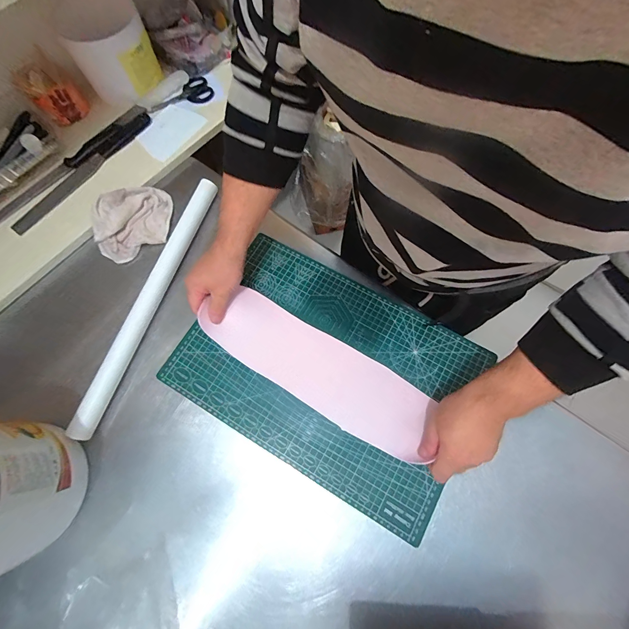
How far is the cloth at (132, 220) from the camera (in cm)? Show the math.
Opposite edges: (91, 224), (170, 224)
Actual size ≈ 13.9 cm
Size in the image = 170 - 91 = 79 px
Focal length ≈ 310 px
Distance = focal length * actual size / size in the image = 310 * 13.9 / 79 = 54.5 cm
